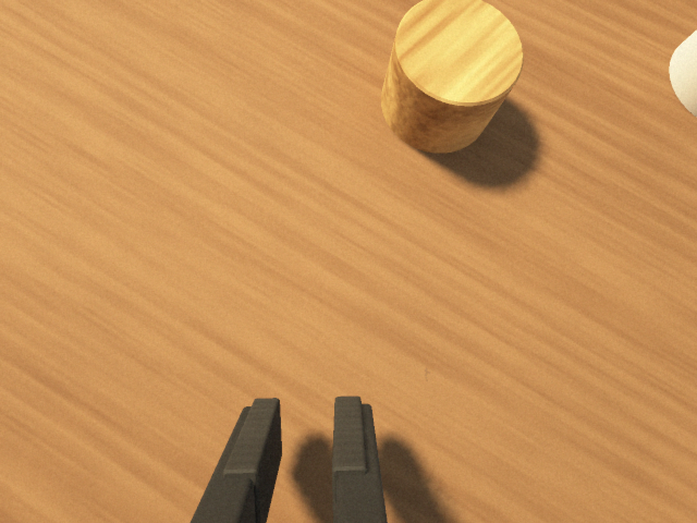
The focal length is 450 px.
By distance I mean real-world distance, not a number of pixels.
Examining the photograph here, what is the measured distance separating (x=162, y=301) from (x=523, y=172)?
0.133 metres

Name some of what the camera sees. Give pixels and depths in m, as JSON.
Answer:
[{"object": "cylinder", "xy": [449, 73], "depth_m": 0.137}]

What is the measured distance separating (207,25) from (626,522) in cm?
22.0

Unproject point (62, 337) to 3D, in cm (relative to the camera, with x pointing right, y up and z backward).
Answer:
(-8.7, -2.3, -13.8)

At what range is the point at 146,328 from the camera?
14.1cm

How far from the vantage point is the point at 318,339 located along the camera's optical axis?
0.474 feet

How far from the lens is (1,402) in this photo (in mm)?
133

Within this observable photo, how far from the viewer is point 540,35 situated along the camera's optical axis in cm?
18.2

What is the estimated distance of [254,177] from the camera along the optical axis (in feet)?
0.514

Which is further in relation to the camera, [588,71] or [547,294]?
[588,71]

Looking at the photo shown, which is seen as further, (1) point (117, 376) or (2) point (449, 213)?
(2) point (449, 213)

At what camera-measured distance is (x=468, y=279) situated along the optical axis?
15.4 centimetres

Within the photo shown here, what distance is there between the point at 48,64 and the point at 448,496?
0.197m

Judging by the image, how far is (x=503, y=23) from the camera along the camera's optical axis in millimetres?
143

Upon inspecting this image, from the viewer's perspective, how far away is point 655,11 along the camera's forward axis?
0.190 m

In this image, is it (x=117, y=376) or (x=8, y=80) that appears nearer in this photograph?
(x=117, y=376)

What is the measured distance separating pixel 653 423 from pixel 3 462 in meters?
0.198

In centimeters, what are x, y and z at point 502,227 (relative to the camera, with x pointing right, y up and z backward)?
(5.4, 1.2, -15.9)
